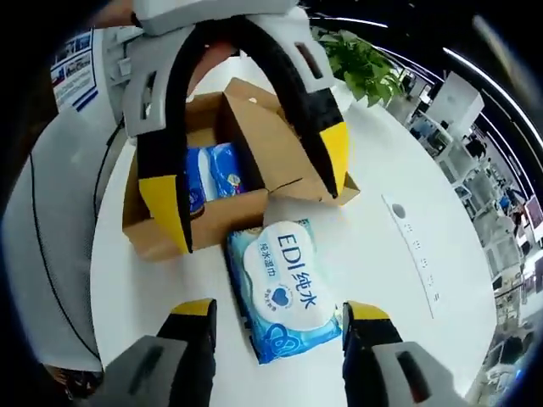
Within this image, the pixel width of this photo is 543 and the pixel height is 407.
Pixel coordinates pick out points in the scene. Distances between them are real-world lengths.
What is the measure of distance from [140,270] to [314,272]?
0.22 metres

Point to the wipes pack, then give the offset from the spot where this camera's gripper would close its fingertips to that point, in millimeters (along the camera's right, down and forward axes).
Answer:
(287, 287), offset (-4, 5, 22)

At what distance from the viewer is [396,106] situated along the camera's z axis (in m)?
3.33

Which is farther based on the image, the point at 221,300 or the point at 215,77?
the point at 215,77

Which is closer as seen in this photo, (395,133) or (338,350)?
(338,350)

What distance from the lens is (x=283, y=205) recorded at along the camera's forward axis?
27.4 centimetres

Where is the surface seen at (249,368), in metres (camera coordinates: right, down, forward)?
(-0.035, 0.172, 0.149)

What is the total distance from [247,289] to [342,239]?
0.562 feet

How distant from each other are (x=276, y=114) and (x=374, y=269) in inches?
15.04

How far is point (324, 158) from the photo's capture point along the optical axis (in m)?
0.10

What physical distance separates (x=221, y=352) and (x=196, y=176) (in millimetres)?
211

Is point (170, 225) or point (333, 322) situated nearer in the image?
point (170, 225)

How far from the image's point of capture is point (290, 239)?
0.18 metres

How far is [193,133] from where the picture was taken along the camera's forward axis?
330 mm

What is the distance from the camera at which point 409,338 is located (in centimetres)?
18.7

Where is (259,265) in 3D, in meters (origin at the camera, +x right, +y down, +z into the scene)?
(-0.018, 0.043, 0.157)

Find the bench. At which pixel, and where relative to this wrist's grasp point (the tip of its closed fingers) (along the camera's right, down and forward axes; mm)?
[373,254], offset (143, 4, 132)

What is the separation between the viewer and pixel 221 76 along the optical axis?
0.59m

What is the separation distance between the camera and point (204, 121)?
329 mm

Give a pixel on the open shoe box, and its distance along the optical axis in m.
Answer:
[246, 141], 0.210 m
